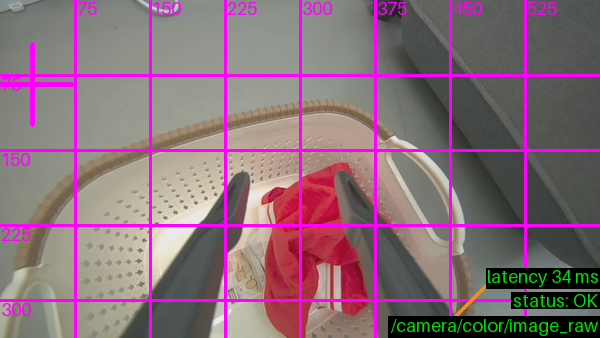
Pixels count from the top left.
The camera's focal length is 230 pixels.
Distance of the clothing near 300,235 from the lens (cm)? 21.5 cm
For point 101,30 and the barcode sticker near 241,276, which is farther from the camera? point 101,30
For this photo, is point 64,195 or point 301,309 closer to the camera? point 64,195
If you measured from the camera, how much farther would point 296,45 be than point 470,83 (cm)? 13.2 cm
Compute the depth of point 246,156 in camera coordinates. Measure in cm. 24.2 cm
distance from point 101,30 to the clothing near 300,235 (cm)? 50.2 cm
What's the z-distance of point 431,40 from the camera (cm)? 37.7 cm
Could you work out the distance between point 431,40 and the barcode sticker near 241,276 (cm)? 46.5 cm
